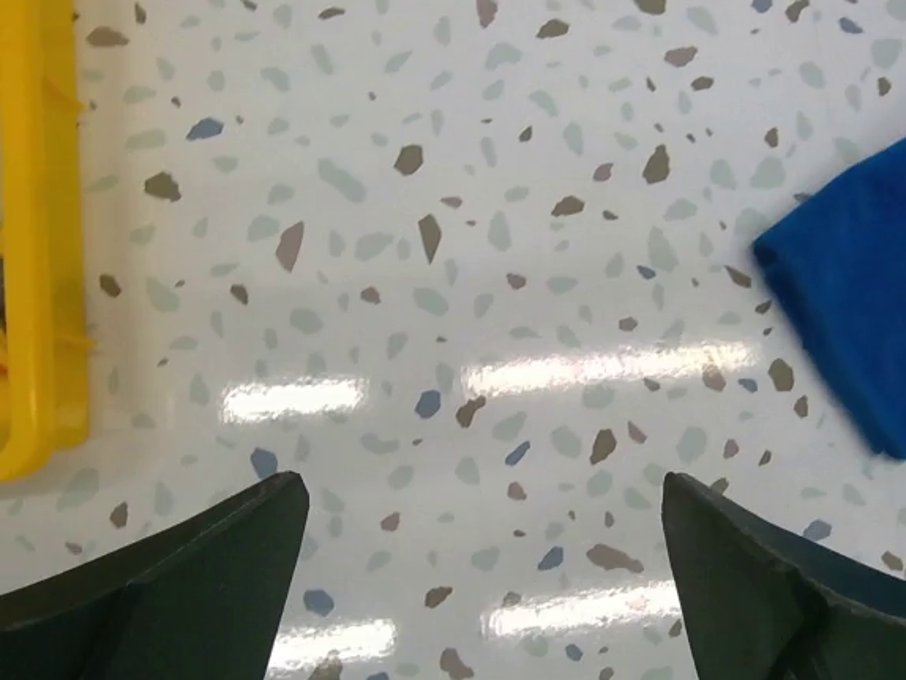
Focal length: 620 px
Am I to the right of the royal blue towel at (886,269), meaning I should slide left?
nope
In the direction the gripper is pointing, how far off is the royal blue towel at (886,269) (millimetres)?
The royal blue towel at (886,269) is 189 mm ahead.
